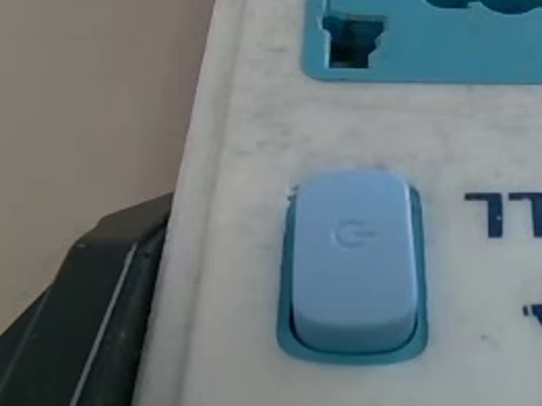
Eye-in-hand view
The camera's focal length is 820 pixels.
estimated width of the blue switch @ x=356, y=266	0.012 meters
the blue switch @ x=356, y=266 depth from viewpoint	0.069 meters
